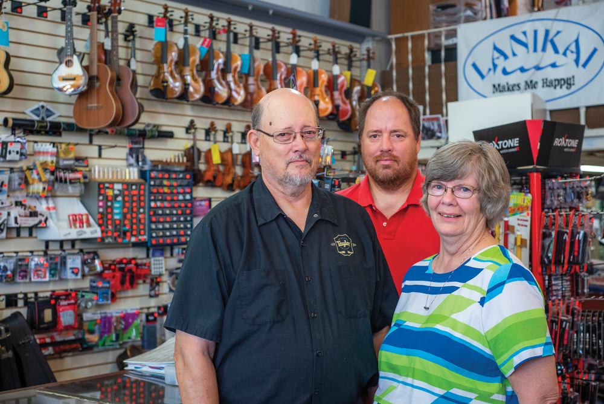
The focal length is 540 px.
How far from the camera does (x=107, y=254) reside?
183 inches

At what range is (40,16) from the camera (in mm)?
4383

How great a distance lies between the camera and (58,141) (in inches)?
175

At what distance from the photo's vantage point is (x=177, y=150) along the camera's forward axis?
16.9ft

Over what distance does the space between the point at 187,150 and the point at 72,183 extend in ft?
3.88

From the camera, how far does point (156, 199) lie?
4.66 m

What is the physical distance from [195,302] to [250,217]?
30 centimetres

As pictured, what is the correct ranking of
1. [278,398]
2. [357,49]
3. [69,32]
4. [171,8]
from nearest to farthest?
[278,398], [69,32], [171,8], [357,49]

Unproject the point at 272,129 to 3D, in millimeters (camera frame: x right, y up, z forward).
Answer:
(-91, 219, 1631)

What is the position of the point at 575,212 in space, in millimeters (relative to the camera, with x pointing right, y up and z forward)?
(1544, -60, 3029)

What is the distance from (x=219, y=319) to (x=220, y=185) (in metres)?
3.93

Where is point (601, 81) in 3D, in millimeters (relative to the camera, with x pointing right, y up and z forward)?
(2995, 1198, 5367)

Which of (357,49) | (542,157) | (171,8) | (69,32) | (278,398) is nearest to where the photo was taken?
(278,398)

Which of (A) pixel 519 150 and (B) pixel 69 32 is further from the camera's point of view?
(B) pixel 69 32

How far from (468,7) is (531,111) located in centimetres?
330

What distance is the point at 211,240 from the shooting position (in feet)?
4.91

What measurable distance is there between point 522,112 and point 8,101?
3821 millimetres

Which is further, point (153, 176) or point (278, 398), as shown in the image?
point (153, 176)

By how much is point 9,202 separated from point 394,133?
324 cm

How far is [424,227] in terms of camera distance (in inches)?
83.2

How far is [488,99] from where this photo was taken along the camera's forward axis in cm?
356

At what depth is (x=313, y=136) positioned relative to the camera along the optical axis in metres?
1.66

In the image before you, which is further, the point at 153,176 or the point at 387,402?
the point at 153,176
